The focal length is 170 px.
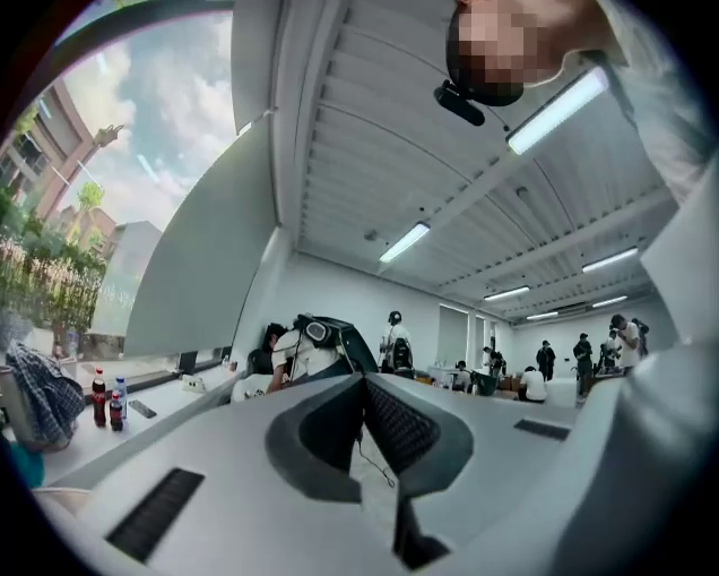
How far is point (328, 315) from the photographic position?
349.3 cm

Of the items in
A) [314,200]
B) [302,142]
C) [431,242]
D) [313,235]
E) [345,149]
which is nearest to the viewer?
[302,142]

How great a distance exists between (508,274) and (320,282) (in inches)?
164.68

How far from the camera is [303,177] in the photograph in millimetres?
1881

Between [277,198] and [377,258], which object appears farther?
[377,258]

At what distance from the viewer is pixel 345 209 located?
8.200ft

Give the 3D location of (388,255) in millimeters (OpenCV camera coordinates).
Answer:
(488, -557, 2831)

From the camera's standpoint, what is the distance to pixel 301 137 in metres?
1.32

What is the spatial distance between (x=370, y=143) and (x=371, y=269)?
106.30 inches

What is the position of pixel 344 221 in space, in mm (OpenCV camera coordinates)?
(-257, -1127, 2756)

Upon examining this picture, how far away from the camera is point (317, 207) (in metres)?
2.53

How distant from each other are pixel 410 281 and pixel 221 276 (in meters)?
3.93

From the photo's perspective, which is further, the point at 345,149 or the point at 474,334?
the point at 474,334

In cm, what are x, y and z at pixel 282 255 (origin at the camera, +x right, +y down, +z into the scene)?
(-131.8, -56.1, 273.2)

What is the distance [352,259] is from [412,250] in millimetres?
1352

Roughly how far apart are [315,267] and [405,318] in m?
2.46

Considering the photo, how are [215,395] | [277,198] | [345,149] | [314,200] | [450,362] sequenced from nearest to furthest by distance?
[215,395] → [345,149] → [277,198] → [314,200] → [450,362]

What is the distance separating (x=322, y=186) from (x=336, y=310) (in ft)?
7.81

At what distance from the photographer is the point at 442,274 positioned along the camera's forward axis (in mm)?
3813

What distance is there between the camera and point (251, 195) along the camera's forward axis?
135.1 centimetres

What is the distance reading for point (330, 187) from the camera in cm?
211.5

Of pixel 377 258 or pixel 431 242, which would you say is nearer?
pixel 431 242

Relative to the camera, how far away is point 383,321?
152.83 inches
